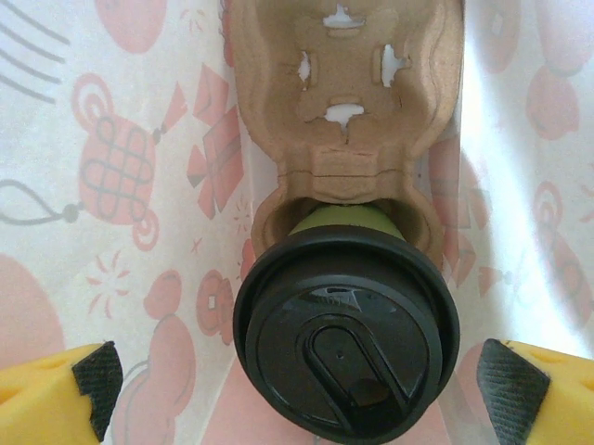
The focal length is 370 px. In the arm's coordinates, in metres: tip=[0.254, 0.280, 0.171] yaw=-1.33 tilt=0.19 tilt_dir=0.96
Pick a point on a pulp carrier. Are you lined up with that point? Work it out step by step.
Pulp carrier: at (348, 112)
Going straight down, the gripper lands at: (310, 295)
Gap right in the picture ≈ 0.012 m
Gap up in the picture ≈ 0.058 m
Picture right, in the arm's axes = (cos(yaw), sin(yaw)) = (cos(-1.33), sin(-1.33)) = (0.238, -0.971)
Picture up, in the arm's axes = (-sin(yaw), cos(yaw)) = (0.971, 0.238)
Move = gap right · picture right + gap up · picture up = 0.012 · (0.238, -0.971) + 0.058 · (0.971, 0.238) = (0.059, 0.002) m
Target = tip + move = (0.254, 0.280) + (0.059, 0.002) = (0.313, 0.282) m
Distance to move = √(0.059² + 0.002²) = 0.059 m
Lined up (within 0.02 m)? 0.059 ≥ 0.02, so no
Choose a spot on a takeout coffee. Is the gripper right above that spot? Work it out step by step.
Takeout coffee: at (345, 348)
Going straight down, the gripper lands at: (310, 295)
Gap right in the picture ≈ 0.012 m
Gap up in the picture ≈ -0.021 m
Picture right, in the arm's axes = (cos(yaw), sin(yaw)) = (cos(-1.33), sin(-1.33)) = (0.238, -0.971)
Picture up, in the arm's axes = (-sin(yaw), cos(yaw)) = (0.971, 0.238)
Move = gap right · picture right + gap up · picture up = 0.012 · (0.238, -0.971) + (-0.021) · (0.971, 0.238) = (-0.018, -0.017) m
Target = tip + move = (0.254, 0.280) + (-0.018, -0.017) = (0.236, 0.263) m
Distance to move = √((-0.018)² + (-0.017)²) = 0.025 m
Lined up (within 0.02 m)? 0.025 ≥ 0.02, so no
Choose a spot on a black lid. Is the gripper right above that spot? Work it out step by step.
Black lid: at (413, 302)
Going straight down, the gripper lands at: (310, 295)
Gap right in the picture ≈ 0.034 m
Gap up in the picture ≈ 0.000 m
Picture right, in the arm's axes = (cos(yaw), sin(yaw)) = (cos(-1.33), sin(-1.33)) = (0.238, -0.971)
Picture up, in the arm's axes = (-sin(yaw), cos(yaw)) = (0.971, 0.238)
Move = gap right · picture right + gap up · picture up = 0.034 · (0.238, -0.971) + 0.000 · (0.971, 0.238) = (0.008, -0.033) m
Target = tip + move = (0.254, 0.280) + (0.008, -0.033) = (0.262, 0.247) m
Distance to move = √(0.008² + (-0.033)²) = 0.034 m
Lined up (within 0.02 m)? 0.034 ≥ 0.02, so no
